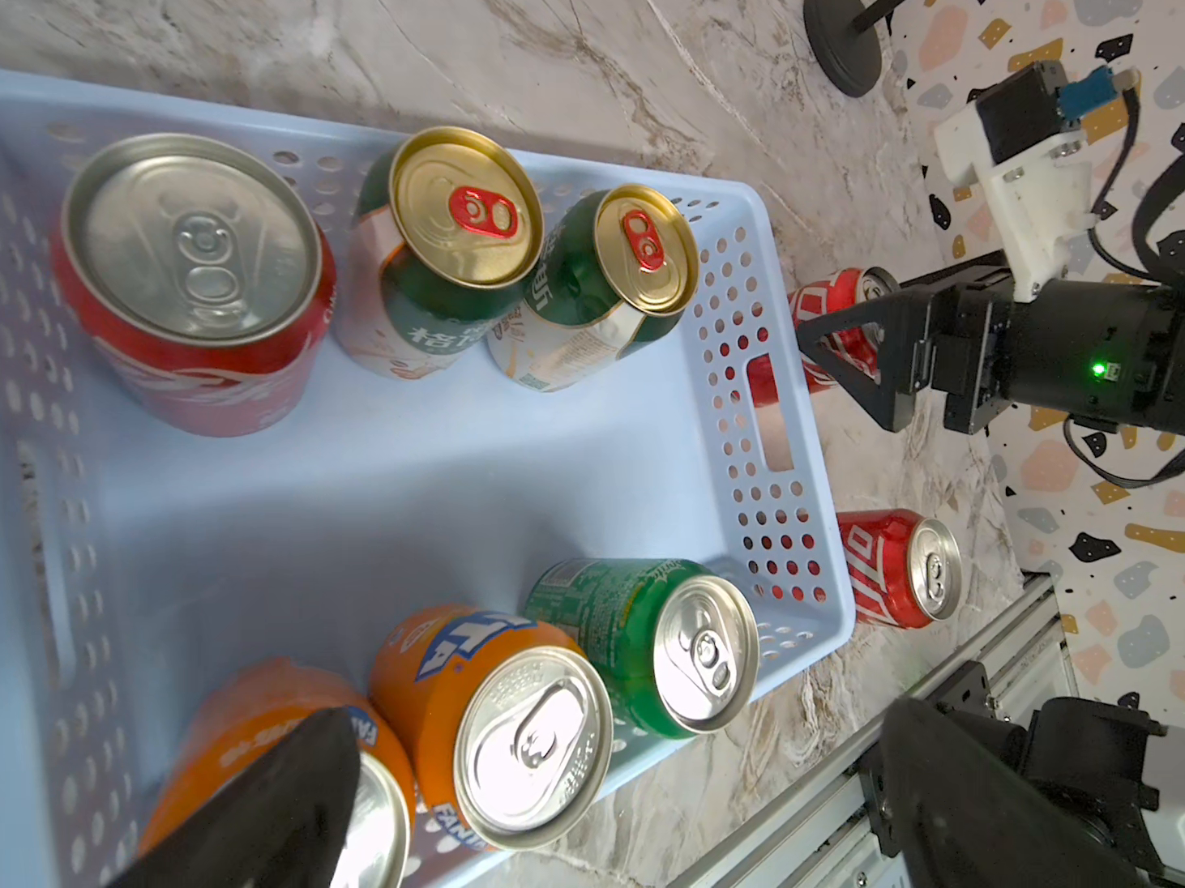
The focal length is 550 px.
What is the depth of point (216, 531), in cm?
22.2
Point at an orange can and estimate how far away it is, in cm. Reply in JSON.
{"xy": [489, 690], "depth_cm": 16.4}
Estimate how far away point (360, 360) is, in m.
0.256
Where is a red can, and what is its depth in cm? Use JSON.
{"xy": [192, 258], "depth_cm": 13.9}
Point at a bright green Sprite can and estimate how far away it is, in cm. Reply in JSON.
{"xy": [662, 622], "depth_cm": 20.1}
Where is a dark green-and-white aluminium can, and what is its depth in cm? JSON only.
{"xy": [613, 282], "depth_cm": 20.9}
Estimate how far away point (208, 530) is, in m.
0.221
